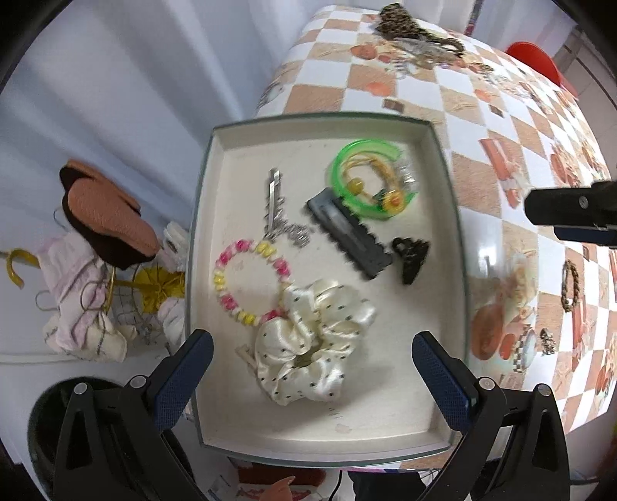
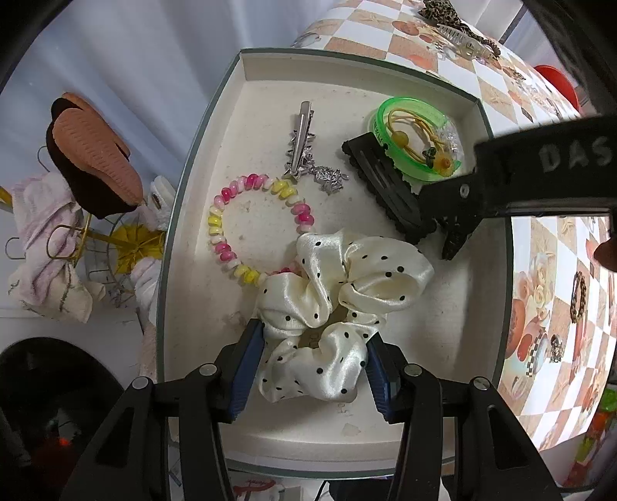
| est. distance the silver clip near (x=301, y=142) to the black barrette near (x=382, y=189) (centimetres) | 6 |
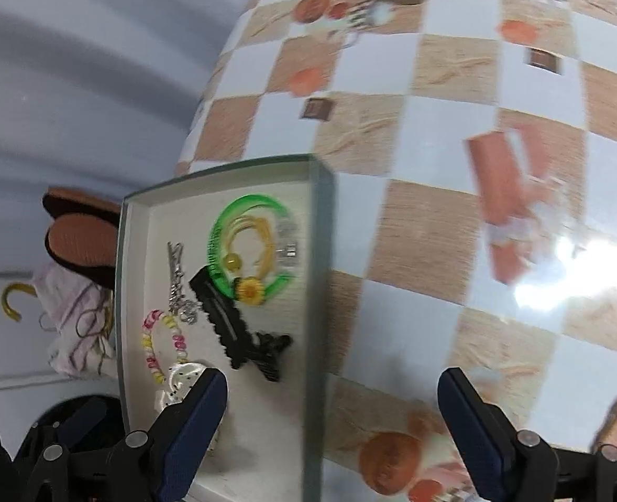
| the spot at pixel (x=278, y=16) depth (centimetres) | 27 |
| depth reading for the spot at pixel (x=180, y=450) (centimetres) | 7 |
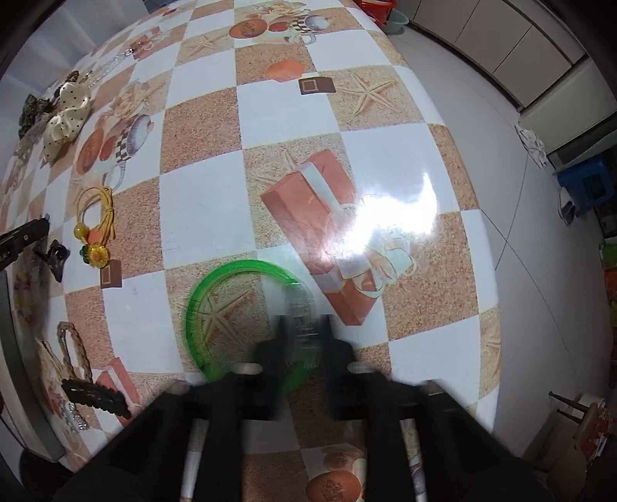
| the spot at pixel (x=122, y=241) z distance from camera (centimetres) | 13 |
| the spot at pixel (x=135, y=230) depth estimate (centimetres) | 13 |
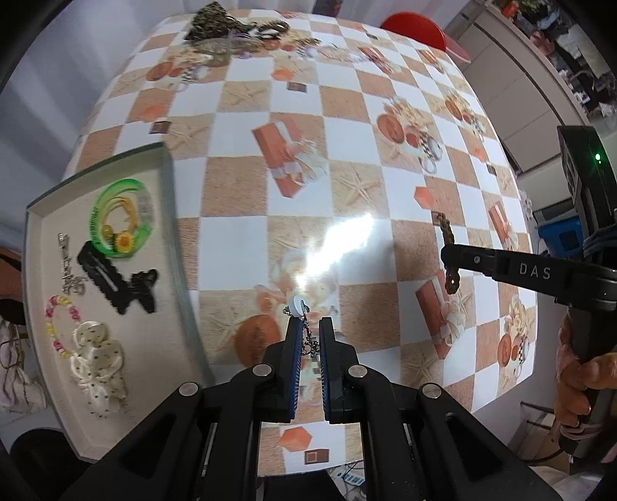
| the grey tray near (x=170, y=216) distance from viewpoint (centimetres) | 19 |
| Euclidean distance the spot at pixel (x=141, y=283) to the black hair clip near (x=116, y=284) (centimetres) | 3 |
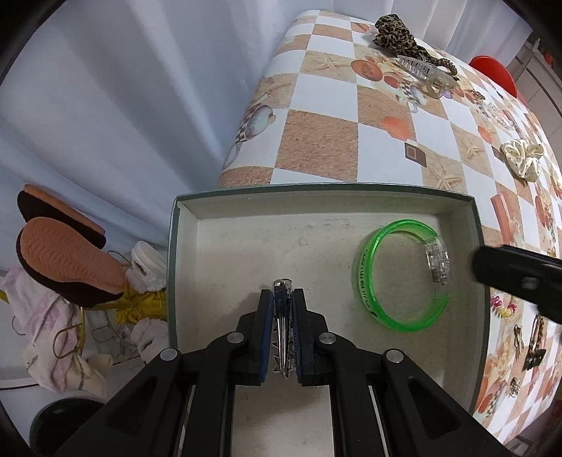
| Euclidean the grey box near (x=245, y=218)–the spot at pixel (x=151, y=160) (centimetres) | 36 |
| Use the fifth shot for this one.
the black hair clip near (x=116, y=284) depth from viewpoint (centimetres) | 16 |
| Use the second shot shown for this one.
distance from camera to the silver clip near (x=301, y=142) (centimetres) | 15 |
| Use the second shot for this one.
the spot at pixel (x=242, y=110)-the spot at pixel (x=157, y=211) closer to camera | spot at pixel (x=242, y=110) |
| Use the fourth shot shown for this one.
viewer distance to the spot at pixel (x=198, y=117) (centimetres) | 14 |
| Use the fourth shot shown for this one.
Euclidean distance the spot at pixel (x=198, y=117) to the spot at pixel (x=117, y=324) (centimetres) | 16 |
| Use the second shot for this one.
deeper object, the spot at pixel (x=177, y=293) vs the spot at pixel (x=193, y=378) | spot at pixel (x=177, y=293) |
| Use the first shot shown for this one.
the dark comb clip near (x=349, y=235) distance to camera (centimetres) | 19 |
